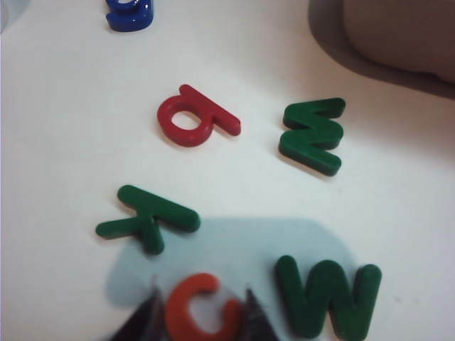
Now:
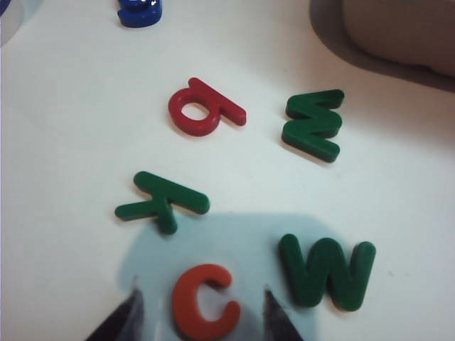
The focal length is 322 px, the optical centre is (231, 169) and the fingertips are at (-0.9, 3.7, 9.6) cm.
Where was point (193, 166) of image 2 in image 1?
[183, 179]
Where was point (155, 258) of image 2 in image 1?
[139, 280]
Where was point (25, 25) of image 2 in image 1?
[11, 26]
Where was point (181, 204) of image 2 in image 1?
[169, 221]
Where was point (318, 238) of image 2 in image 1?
[317, 260]
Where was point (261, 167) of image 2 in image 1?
[257, 180]
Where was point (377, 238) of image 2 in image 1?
[382, 260]
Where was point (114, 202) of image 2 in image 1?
[96, 220]
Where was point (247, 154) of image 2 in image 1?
[241, 166]
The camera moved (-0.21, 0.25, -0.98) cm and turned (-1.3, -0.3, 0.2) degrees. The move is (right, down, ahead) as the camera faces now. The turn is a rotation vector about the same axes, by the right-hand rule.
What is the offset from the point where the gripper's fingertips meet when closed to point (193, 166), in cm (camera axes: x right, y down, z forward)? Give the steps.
Same point in image 1: (183, 179)
Lens distortion: small
With the camera's turn undone = (183, 179) rotated by (1.3, 0.3, -0.2) degrees = (185, 172)
Disparity in x = 185 - 193 = -8 px, too small to triangulate
Depth by eye: about 13.4 cm
Right of the camera = (x - centre x) * depth / focal length = (193 - 231) * 13.4 / 322 = -1.6 cm
Down from the camera = (y - centre y) * depth / focal length = (166 - 169) * 13.4 / 322 = -0.1 cm
Offset = (right, down, depth) - fingertips = (-1.6, -0.1, 13.4) - (-0.9, 3.7, 9.6) = (-0.7, -3.8, 3.8) cm
Is that point where the fingertips would close? no
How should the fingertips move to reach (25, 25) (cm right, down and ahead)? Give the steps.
Same point in image 1: (11, 26)
Lens distortion: small, but the parallax is too slight for a reliable depth
Depth by eye: about 17.0 cm
Right of the camera = (x - centre x) * depth / focal length = (25 - 231) * 17.0 / 322 = -10.9 cm
Down from the camera = (y - centre y) * depth / focal length = (25 - 169) * 17.0 / 322 = -7.6 cm
Offset = (right, down, depth) - fingertips = (-10.9, -7.6, 17.0) - (-0.9, 3.7, 9.6) = (-10.0, -11.3, 7.4) cm
Is that point where the fingertips would close? no
